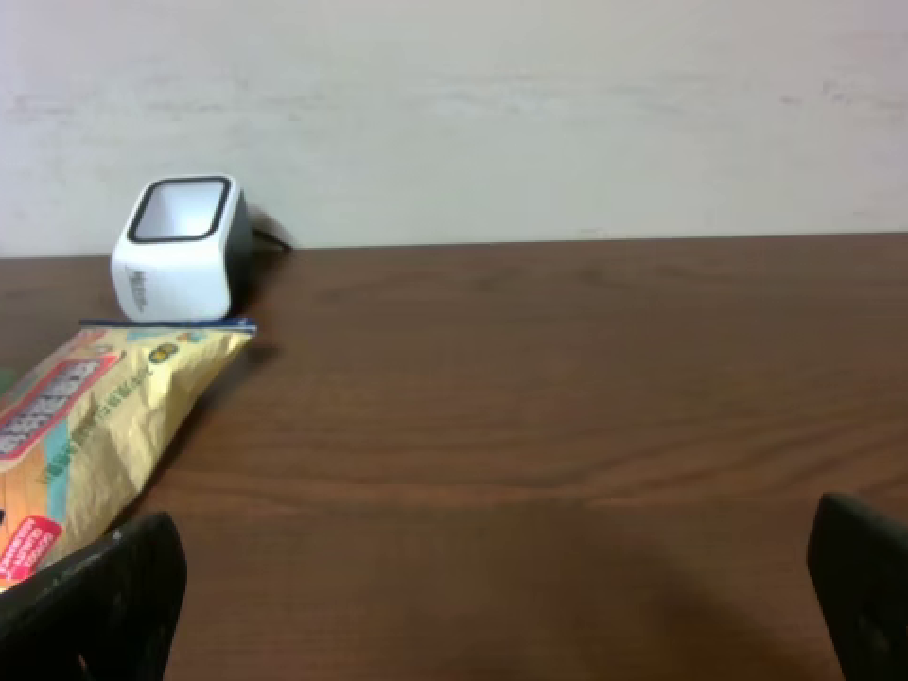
the snack bag at [17, 492] approach depth from the jaw tips	15.1 cm
fingertip-to-snack bag at [17, 492] lateral offset	left by 21.5 cm
